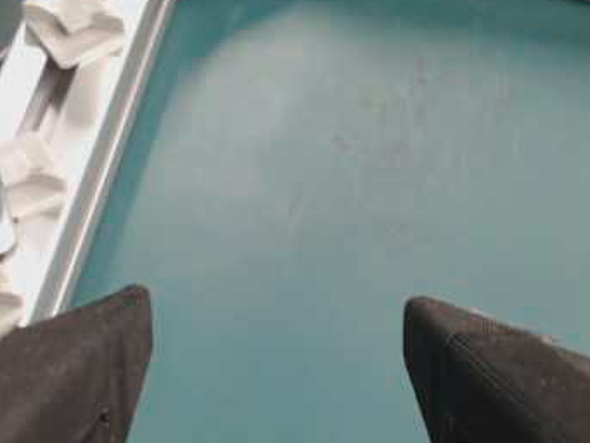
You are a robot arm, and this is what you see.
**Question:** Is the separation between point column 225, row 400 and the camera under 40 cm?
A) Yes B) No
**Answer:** A)

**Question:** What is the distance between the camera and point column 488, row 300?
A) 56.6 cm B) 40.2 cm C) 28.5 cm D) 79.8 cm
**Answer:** C)

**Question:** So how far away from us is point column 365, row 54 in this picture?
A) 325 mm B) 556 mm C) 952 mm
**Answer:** A)

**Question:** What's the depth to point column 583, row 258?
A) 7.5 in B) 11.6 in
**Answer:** B)

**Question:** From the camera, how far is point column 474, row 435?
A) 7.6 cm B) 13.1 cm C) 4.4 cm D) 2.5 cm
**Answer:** B)

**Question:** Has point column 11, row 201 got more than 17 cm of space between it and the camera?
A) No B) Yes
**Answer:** B)

